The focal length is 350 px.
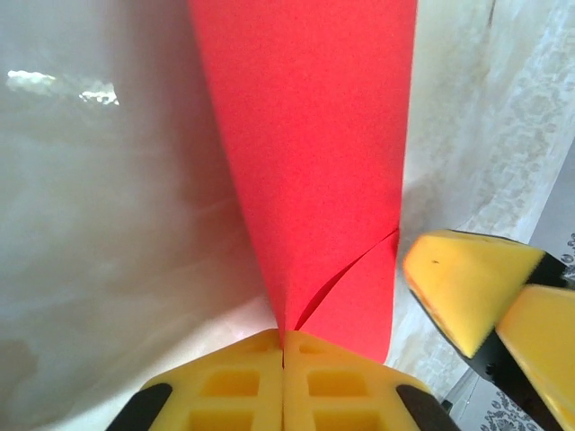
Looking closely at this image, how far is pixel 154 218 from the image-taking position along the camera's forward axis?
74 millimetres

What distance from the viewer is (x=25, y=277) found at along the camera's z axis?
2.41 inches

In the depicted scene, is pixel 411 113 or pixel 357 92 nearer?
pixel 357 92

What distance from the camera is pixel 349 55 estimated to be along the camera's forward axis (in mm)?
91

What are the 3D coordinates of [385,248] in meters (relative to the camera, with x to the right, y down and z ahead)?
(0.043, 0.012, 0.146)

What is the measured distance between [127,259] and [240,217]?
29 millimetres

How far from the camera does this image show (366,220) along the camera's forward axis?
0.413ft

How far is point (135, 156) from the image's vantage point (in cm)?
6.7

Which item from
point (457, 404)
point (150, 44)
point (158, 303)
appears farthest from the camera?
point (457, 404)

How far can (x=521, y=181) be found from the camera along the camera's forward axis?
31.2 cm

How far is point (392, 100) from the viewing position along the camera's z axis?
0.111 meters

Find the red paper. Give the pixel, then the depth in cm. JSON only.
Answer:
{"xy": [314, 162], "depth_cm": 9.5}

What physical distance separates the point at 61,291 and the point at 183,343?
0.121ft

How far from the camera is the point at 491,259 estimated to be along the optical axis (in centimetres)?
13.5

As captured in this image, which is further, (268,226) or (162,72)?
(268,226)

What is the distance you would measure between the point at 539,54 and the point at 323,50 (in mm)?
211

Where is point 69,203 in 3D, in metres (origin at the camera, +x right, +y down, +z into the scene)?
(-0.037, -0.003, 0.062)

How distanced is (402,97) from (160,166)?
0.083m
